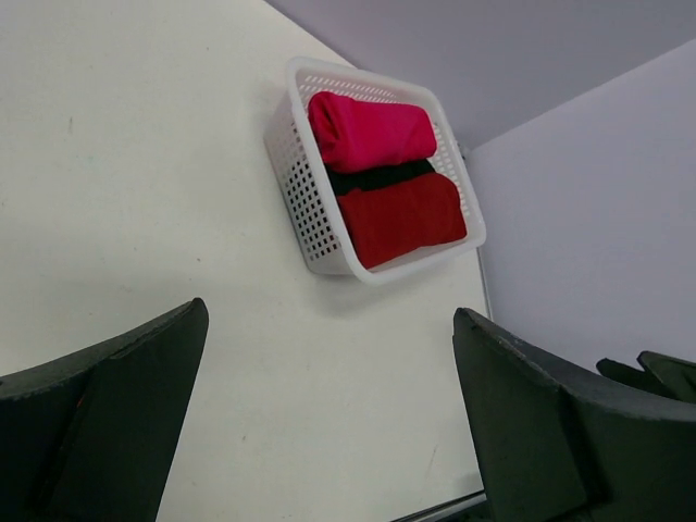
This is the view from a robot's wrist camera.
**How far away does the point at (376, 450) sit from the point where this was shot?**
20.7 inches

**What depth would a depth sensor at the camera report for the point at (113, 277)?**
14.3 inches

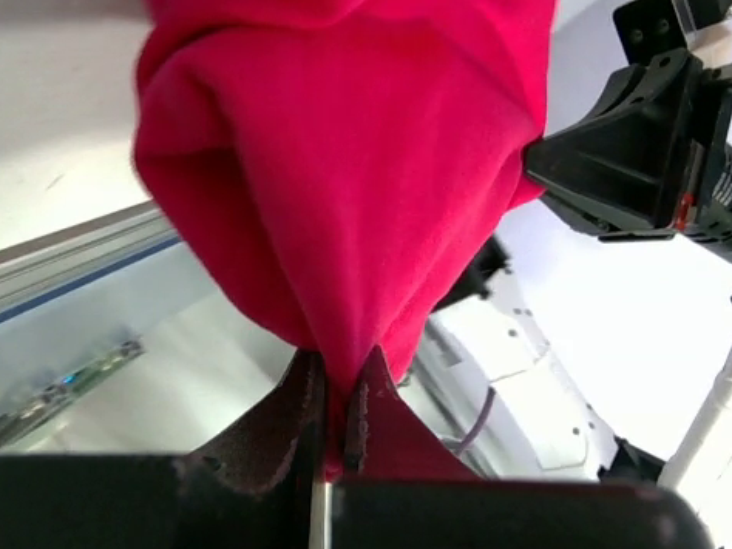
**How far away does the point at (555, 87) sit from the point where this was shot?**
27.7 inches

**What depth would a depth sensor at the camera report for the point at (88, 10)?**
4.6 inches

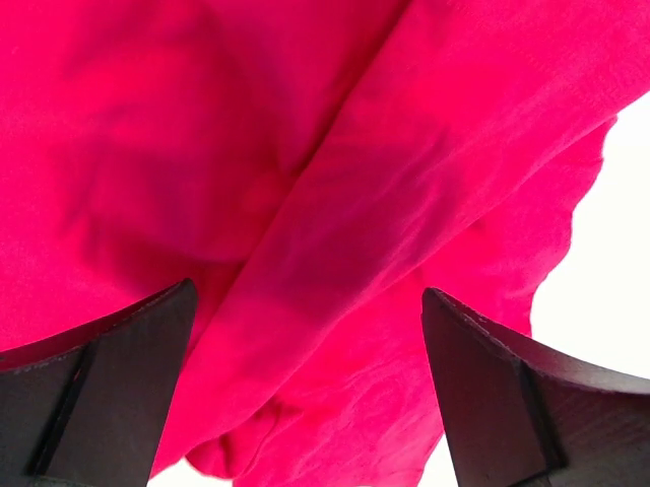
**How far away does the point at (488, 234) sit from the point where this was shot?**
7.8 inches

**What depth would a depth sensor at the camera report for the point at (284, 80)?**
5.1 inches

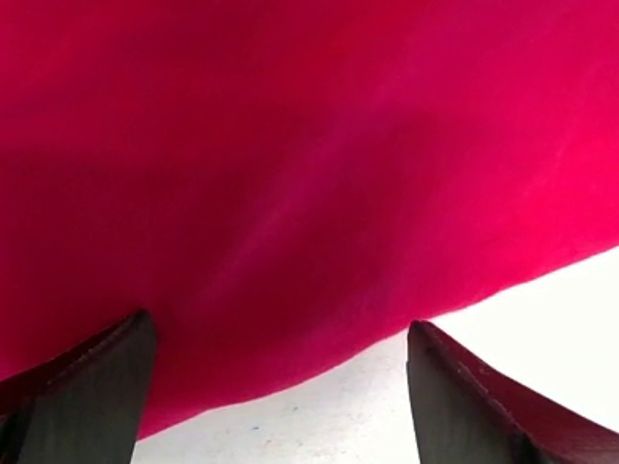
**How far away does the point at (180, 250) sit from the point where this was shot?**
5.5 inches

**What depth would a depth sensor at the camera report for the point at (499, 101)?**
6.6 inches

